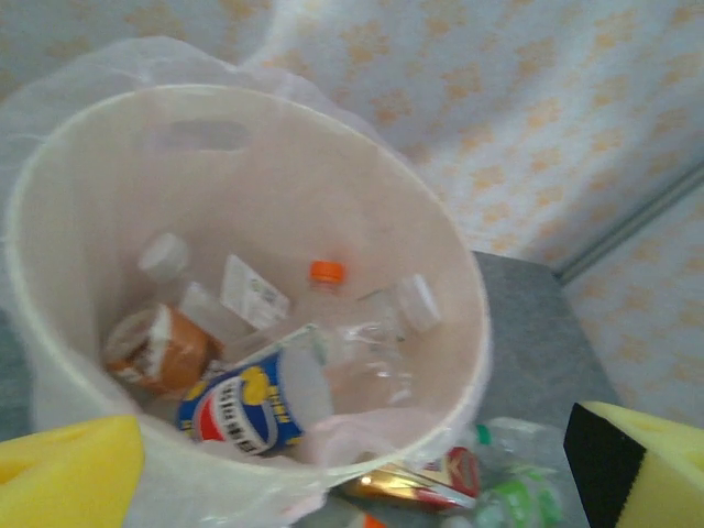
Determine the physical width of the white cap at column 165, row 257. Give it in inches. 1.5
At what distance from the camera does the white cap at column 165, row 257 appear (inches)? 13.3
Guess how far the orange cap at column 323, row 270 is from the lens. Give it in inches. 15.2
